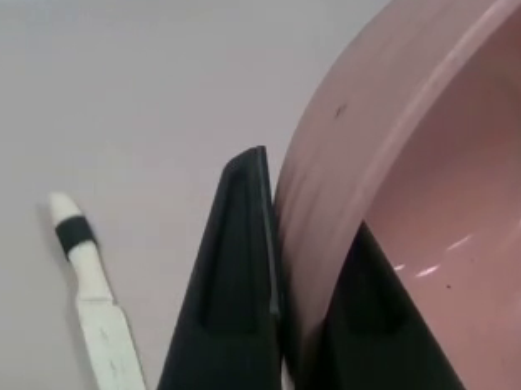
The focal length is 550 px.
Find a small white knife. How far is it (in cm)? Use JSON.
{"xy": [103, 322], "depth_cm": 34.0}
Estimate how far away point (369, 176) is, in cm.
7.1
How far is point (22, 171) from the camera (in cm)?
43.8
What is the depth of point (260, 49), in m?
0.622
